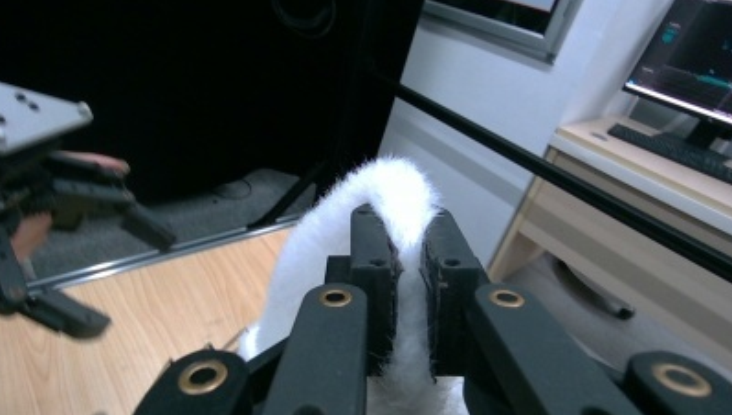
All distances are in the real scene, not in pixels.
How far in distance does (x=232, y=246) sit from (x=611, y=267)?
118.3 cm

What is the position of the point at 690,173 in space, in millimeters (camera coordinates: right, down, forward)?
(968, -101, 1184)

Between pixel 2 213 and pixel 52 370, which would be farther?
pixel 52 370

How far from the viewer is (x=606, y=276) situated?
1290 millimetres

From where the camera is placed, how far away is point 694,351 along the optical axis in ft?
5.244

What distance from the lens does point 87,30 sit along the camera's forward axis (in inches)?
43.59

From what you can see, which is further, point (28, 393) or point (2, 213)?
point (28, 393)

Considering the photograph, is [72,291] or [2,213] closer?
[2,213]

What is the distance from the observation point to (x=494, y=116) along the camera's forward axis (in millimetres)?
1434

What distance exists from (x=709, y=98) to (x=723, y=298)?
0.651 m

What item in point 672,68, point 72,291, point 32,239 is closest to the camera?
point 32,239

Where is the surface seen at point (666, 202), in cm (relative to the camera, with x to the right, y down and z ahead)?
(83.5, -1.3, 110.1)

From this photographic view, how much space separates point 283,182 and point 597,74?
4.722ft

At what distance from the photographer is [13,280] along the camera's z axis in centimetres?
20.8

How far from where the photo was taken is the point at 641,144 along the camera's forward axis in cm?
130.1

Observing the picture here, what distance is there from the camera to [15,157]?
0.219 m

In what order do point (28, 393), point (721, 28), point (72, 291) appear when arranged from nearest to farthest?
1. point (28, 393)
2. point (72, 291)
3. point (721, 28)

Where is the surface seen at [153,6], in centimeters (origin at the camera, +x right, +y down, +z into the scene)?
(-63.3, -59.8, 117.4)

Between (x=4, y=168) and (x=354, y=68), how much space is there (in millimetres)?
1294

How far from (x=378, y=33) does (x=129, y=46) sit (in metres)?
0.785

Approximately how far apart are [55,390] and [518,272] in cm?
171.1

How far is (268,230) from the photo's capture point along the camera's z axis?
2.629 feet

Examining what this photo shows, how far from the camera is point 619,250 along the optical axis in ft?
4.080
